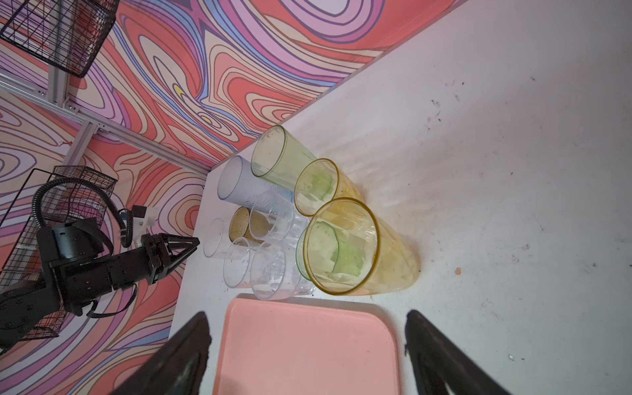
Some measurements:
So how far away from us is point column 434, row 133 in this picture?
31.8 centimetres
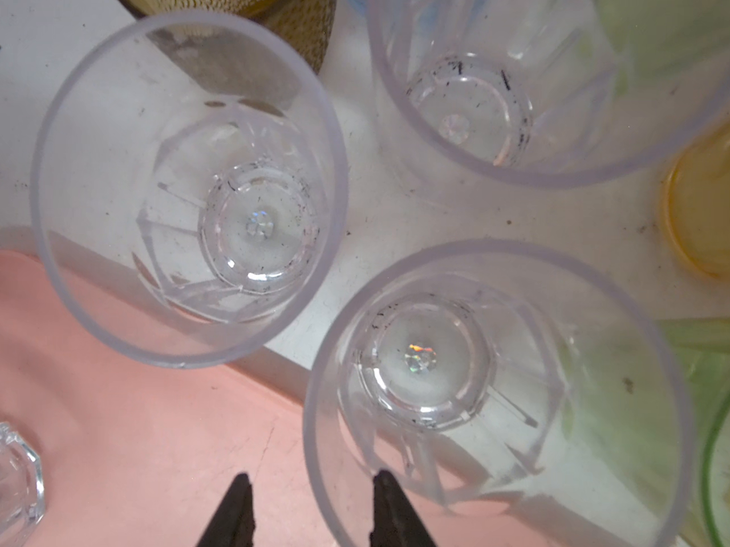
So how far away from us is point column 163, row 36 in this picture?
9.3 centimetres
